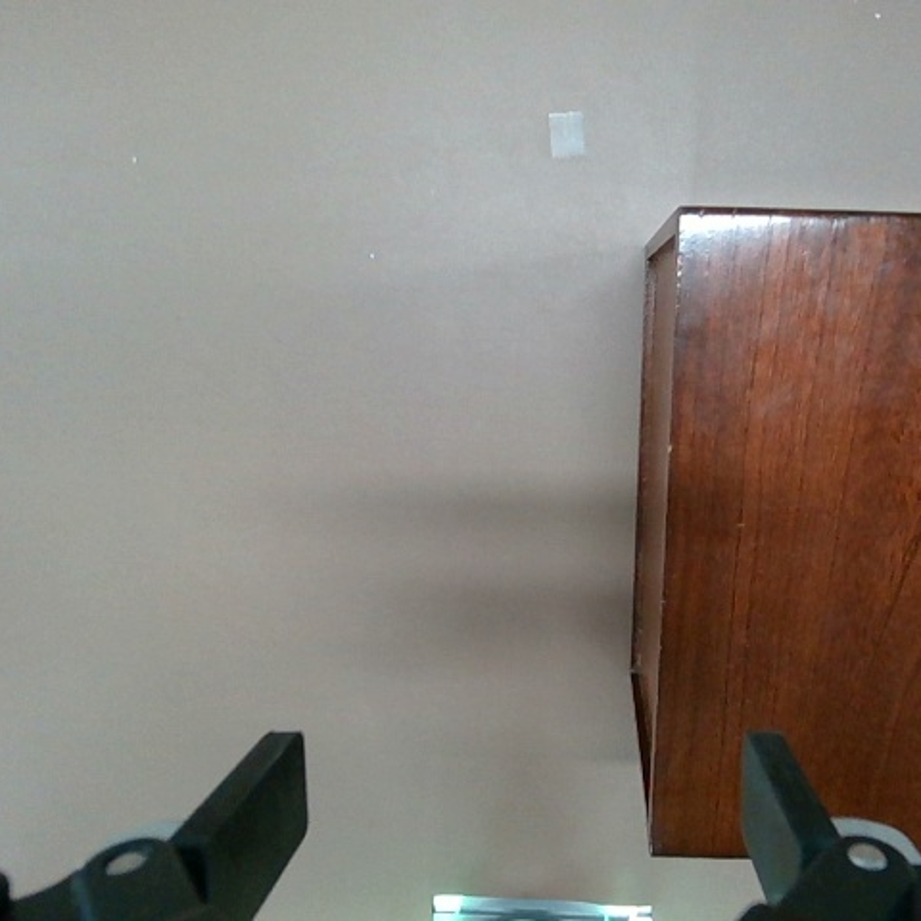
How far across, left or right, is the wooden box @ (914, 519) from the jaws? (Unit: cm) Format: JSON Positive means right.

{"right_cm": 18.0}

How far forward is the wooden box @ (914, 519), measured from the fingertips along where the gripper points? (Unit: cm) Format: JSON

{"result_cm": 20.6}

